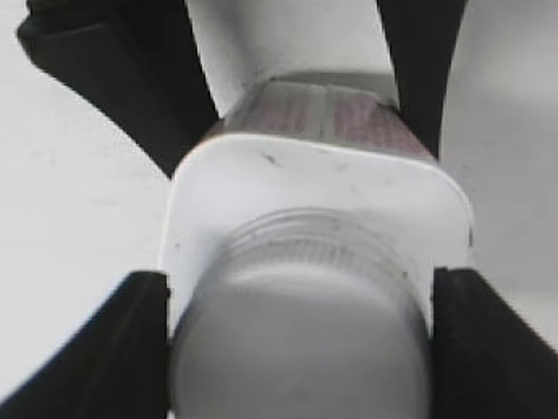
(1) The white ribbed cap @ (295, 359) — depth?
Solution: around 11.4 centimeters
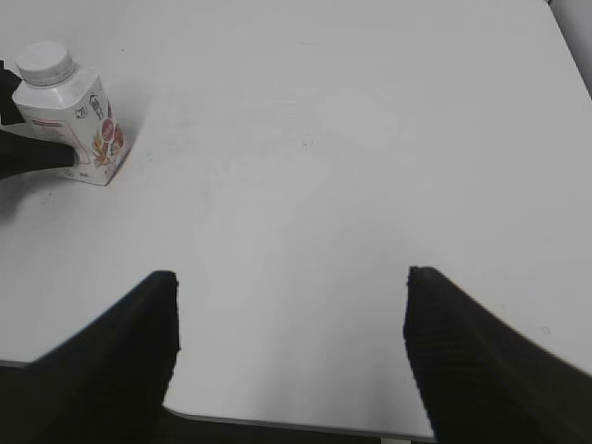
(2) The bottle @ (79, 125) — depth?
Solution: around 38.8 centimeters
